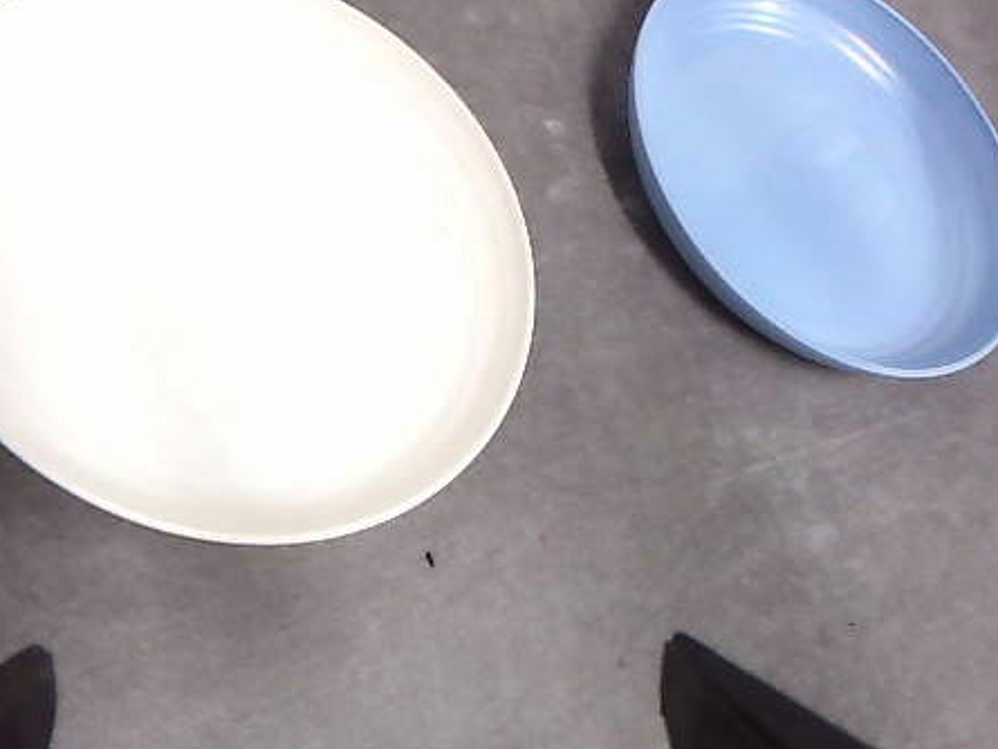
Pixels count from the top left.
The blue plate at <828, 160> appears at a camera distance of 18.0 in.
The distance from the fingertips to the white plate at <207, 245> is 9.4 in.
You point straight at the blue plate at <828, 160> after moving 8.2 in right and 0.9 in up.
